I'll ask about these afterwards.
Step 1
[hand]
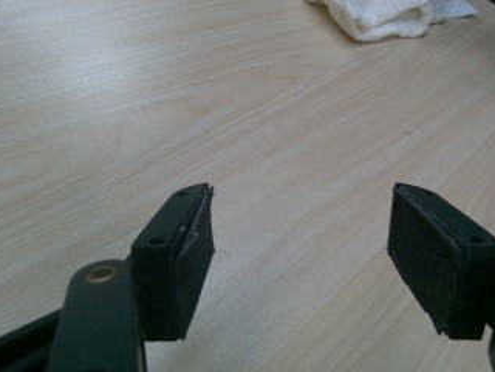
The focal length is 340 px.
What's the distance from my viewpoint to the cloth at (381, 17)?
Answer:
Approx. 33.2 cm.
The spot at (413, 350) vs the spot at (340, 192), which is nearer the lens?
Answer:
The spot at (413, 350).
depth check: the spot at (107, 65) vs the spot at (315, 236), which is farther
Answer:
The spot at (107, 65).
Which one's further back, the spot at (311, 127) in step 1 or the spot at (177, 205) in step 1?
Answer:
The spot at (311, 127) in step 1.
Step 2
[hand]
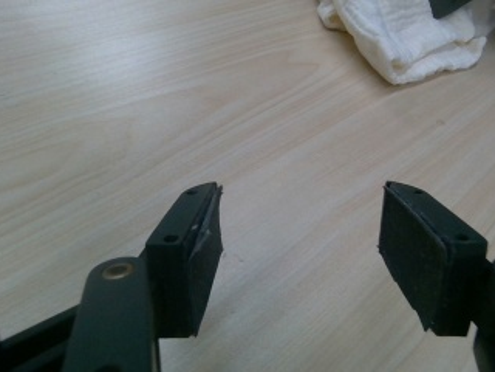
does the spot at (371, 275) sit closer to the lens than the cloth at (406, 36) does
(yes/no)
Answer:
Yes.
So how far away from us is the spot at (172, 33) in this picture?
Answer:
Approx. 23.7 cm.
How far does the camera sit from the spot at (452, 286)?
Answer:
Approx. 6.7 cm.
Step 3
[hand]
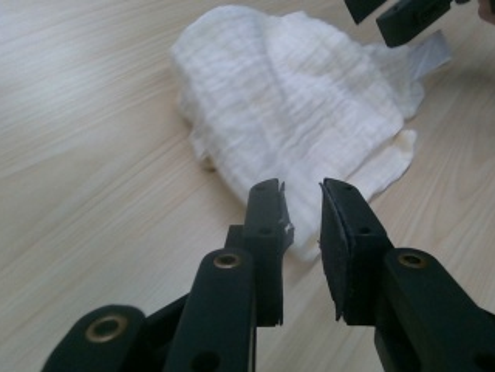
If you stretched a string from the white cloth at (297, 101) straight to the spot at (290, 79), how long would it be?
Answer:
Approx. 1.7 cm.
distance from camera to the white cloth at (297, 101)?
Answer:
Approx. 20.0 cm.
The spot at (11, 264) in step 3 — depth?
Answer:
Approx. 15.7 cm.
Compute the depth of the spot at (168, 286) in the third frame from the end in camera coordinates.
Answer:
Approx. 6.9 cm.
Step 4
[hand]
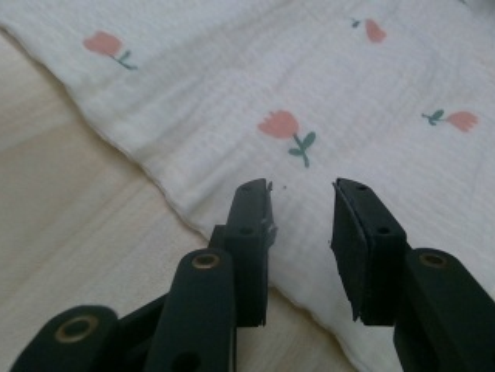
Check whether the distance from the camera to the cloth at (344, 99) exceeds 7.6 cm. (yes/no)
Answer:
Yes.
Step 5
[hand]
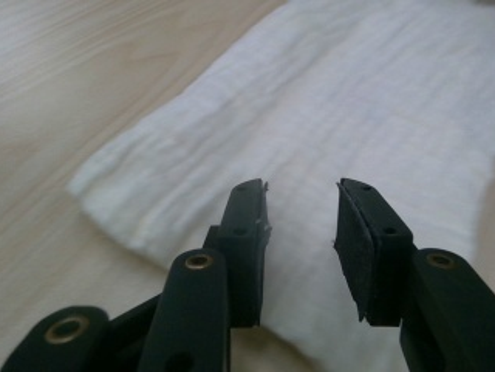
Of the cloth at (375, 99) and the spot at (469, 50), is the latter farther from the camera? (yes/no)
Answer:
Yes.
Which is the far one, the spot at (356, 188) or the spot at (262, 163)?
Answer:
The spot at (262, 163).
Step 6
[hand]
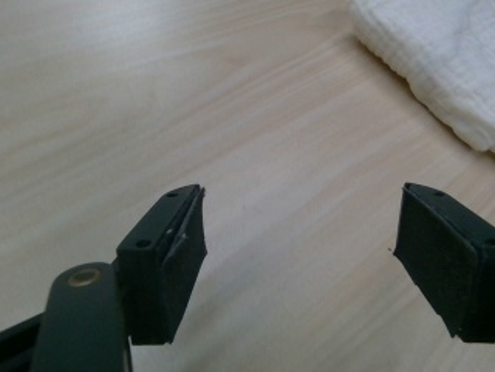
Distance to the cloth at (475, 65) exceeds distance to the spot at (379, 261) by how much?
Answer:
Approx. 4.0 cm.
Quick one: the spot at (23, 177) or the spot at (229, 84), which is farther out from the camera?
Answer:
The spot at (229, 84).
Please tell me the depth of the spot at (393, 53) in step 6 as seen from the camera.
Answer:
Approx. 20.8 cm.
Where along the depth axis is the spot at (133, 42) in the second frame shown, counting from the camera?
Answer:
Approx. 22.6 cm.
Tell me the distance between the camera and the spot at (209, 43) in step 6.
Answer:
Approx. 21.3 cm.
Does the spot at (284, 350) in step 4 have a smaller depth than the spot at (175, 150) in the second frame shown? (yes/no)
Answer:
Yes.
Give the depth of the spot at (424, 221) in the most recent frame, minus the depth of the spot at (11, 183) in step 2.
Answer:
-7.8 cm.
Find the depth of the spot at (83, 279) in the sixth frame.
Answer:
Approx. 7.0 cm.
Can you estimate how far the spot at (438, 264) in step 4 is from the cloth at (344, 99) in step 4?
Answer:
Approx. 11.4 cm.
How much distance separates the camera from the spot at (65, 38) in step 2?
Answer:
Approx. 21.9 cm.
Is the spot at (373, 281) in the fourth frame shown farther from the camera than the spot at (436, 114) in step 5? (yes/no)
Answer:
No.
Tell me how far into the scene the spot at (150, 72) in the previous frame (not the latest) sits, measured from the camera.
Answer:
Approx. 17.1 cm.
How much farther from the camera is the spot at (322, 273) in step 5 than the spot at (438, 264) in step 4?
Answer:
6.5 cm.
